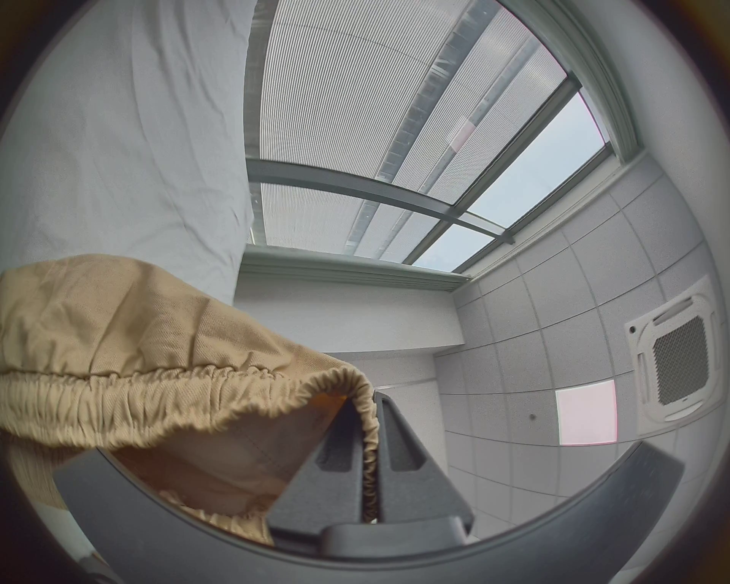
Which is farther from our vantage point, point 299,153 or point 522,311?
point 522,311

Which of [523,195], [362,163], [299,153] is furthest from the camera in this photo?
[523,195]

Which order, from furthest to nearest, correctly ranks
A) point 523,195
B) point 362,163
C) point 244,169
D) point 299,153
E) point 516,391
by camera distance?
point 516,391 → point 523,195 → point 362,163 → point 299,153 → point 244,169

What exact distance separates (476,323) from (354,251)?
1845mm

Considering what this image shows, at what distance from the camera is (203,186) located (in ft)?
1.696

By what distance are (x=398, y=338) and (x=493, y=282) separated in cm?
138.2

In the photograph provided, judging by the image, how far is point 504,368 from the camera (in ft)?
6.244

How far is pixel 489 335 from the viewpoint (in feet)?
7.182

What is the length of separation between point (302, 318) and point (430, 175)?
5.631 ft

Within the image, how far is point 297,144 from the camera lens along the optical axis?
100.4 centimetres

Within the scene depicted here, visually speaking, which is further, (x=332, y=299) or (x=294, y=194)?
(x=332, y=299)

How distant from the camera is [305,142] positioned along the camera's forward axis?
1.001 m

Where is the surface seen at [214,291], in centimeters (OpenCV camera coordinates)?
(-67.5, -0.6, 75.3)

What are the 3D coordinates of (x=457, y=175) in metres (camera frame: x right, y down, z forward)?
(0.716, -0.903, 1.293)

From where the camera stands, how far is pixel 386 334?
220.8 cm

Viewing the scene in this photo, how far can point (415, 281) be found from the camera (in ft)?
7.937

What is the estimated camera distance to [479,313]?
237.1cm

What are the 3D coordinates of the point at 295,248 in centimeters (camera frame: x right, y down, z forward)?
(-64.1, -40.6, 173.8)

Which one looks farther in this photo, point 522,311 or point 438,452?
point 438,452

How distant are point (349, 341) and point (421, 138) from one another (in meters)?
1.866

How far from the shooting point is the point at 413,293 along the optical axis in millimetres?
2569

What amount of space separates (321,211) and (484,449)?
3299 mm

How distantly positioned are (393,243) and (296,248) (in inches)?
36.82
